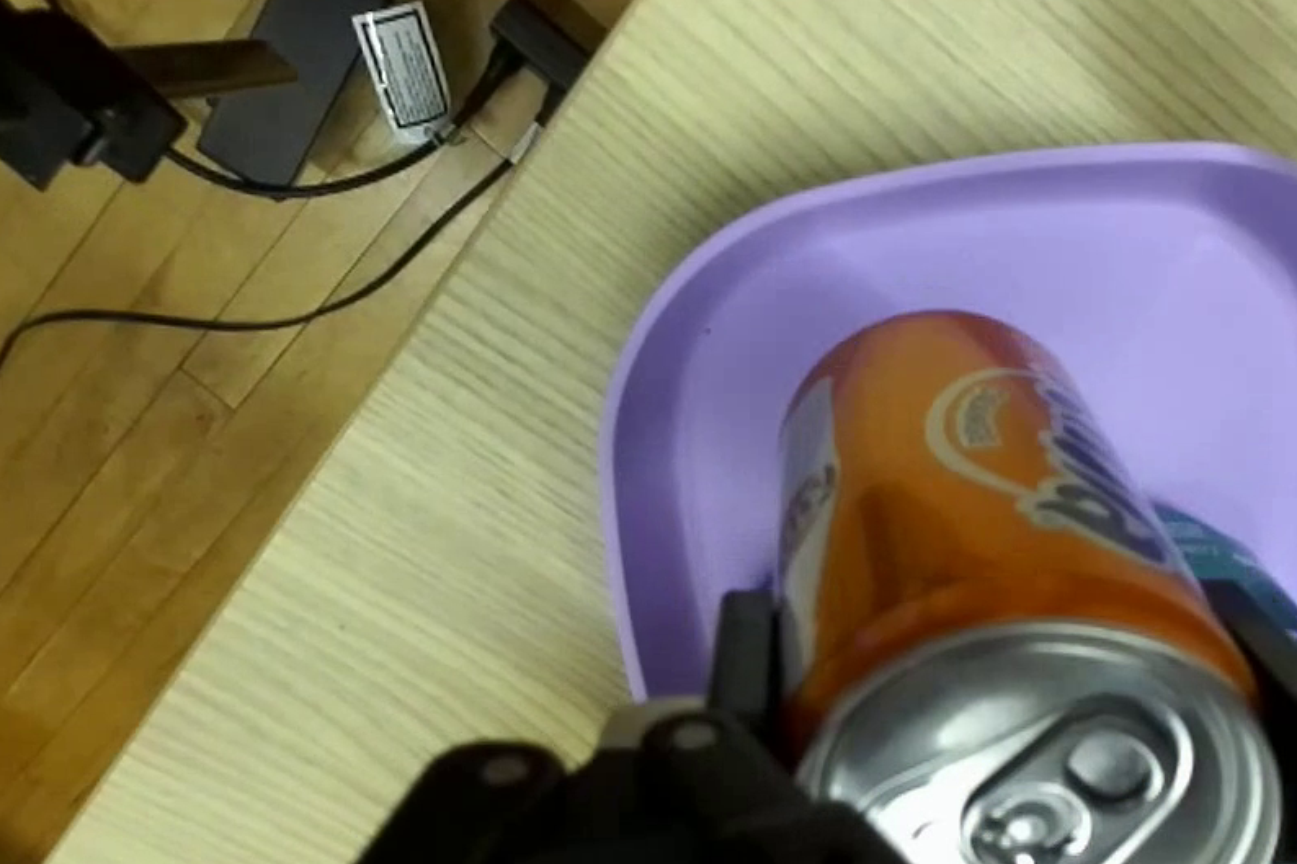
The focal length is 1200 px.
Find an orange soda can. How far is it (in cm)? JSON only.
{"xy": [1015, 673], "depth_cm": 12.3}
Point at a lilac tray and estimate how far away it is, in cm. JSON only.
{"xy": [1203, 273], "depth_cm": 26.8}
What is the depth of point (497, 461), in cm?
28.9
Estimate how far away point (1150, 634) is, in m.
0.124
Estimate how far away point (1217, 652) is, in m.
0.128
